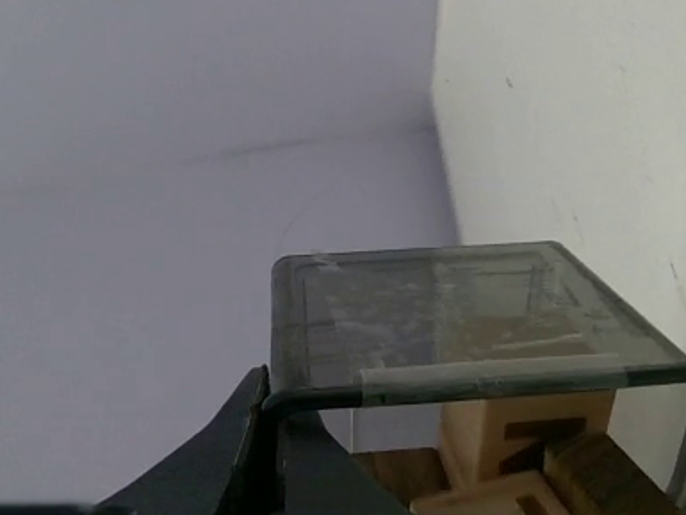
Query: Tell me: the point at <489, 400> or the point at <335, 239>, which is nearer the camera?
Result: the point at <489, 400>
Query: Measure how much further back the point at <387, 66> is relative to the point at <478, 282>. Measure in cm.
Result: about 46.4 centimeters
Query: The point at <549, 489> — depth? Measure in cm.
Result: about 12.9 centimeters
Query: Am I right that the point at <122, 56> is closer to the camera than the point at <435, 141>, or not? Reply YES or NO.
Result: YES
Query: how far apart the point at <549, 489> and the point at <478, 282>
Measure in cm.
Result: about 5.1 centimeters
